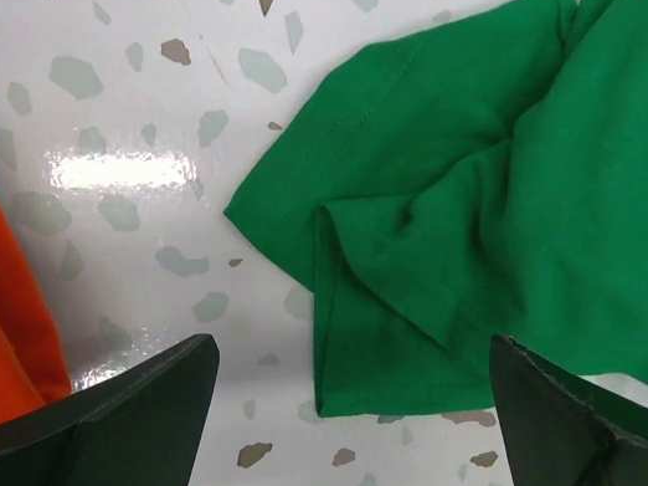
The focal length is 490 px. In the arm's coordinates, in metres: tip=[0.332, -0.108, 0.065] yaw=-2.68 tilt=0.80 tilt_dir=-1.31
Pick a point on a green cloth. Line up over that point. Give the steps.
Green cloth: at (536, 170)
Spot straight below the gripper: (331, 318)
Gap right in the image: about 0.072 m
Gap up in the image: about 0.058 m
Image right, in the arm's axes = (cos(yaw), sin(yaw)) = (cos(-2.68), sin(-2.68)) = (-0.895, -0.445)
Image up, in the arm's axes = (-sin(yaw), cos(yaw)) = (0.445, -0.895)
Move = gap right * image right + gap up * image up = 0.072 * (-0.895, -0.445) + 0.058 * (0.445, -0.895) = (-0.039, -0.084) m
Target = tip + move = (0.332, -0.108) + (-0.039, -0.084) = (0.293, -0.192) m
Length of the move = sqrt((-0.039)^2 + (-0.084)^2) = 0.093 m
Lined up already (within 0.02 m)? 0.093 >= 0.02, so no
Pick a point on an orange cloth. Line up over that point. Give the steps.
Orange cloth: at (20, 375)
Spot straight below the gripper: (331, 318)
Gap right in the image: about -0.093 m
Gap up in the image: about -0.006 m
Image right, in the arm's axes = (cos(yaw), sin(yaw)) = (cos(-2.68), sin(-2.68)) = (-0.895, -0.445)
Image up, in the arm's axes = (-sin(yaw), cos(yaw)) = (0.445, -0.895)
Move = gap right * image right + gap up * image up = -0.093 * (-0.895, -0.445) + (-0.006) * (0.445, -0.895) = (0.081, 0.047) m
Target = tip + move = (0.332, -0.108) + (0.081, 0.047) = (0.413, -0.061) m
Length of the move = sqrt(0.081^2 + 0.047^2) = 0.094 m
Lined up already (within 0.02 m)? 0.094 >= 0.02, so no
